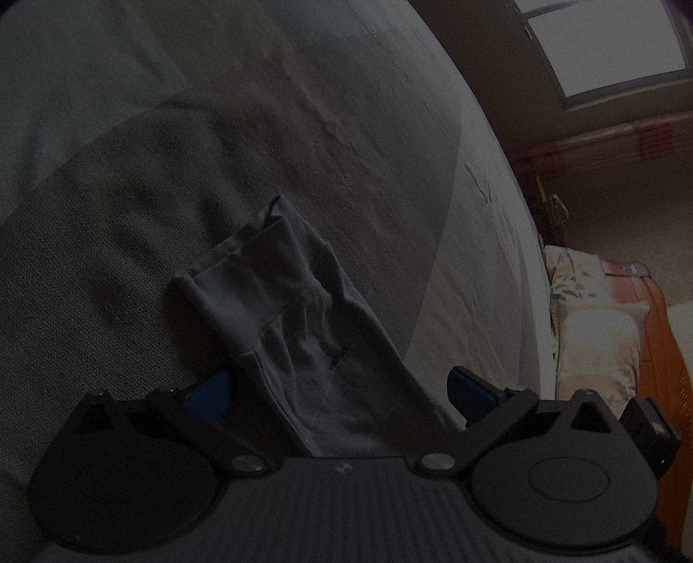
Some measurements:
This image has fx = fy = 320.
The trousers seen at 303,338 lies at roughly 6.8 inches from the camera.
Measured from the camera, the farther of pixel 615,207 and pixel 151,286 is pixel 615,207.
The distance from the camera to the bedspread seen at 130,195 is 4.5 inches.
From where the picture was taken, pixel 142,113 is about 4.6 inches away.
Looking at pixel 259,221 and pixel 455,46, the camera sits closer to pixel 259,221.
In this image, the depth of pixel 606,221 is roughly 63.3 inches.
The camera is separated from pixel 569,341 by 37.9 inches.
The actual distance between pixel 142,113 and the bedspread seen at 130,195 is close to 1.8 inches.
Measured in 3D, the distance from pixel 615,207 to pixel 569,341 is 57.6 inches.
